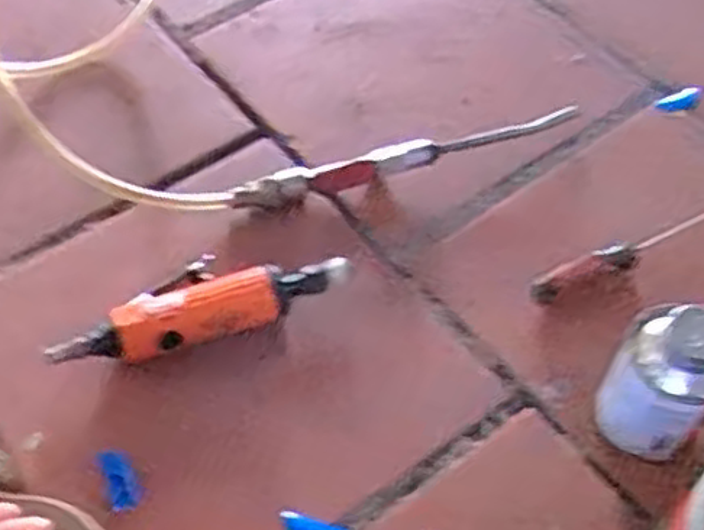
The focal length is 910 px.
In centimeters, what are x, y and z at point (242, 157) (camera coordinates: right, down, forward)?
(-9.0, -8.9, 74.4)

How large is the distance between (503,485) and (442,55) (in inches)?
16.08

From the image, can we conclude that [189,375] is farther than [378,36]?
No

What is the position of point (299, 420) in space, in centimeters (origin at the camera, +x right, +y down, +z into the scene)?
(-3.7, 10.8, 63.4)

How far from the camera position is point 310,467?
0.62 meters

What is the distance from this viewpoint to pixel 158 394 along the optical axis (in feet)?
2.04

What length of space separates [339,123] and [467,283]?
0.647ft

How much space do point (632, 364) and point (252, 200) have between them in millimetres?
313

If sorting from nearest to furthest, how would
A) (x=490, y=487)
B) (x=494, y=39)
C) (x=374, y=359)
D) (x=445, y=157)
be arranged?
(x=490, y=487) < (x=374, y=359) < (x=445, y=157) < (x=494, y=39)

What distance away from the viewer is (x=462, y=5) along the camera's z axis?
871 mm

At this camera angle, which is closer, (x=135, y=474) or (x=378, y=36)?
(x=135, y=474)

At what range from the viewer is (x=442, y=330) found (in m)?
0.67

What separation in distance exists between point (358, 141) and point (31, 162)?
27.3 centimetres

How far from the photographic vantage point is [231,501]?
1.953 ft

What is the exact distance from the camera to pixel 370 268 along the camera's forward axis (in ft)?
2.28

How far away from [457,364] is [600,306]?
0.11 metres

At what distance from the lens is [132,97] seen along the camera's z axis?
2.585ft

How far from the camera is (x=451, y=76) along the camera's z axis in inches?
31.99

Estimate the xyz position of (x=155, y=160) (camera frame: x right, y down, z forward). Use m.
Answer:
(-0.167, -0.089, 0.766)

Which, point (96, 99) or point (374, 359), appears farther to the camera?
point (96, 99)

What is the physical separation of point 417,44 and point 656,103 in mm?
216

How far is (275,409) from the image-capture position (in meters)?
0.63

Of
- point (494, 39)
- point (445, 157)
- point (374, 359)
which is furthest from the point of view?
point (494, 39)
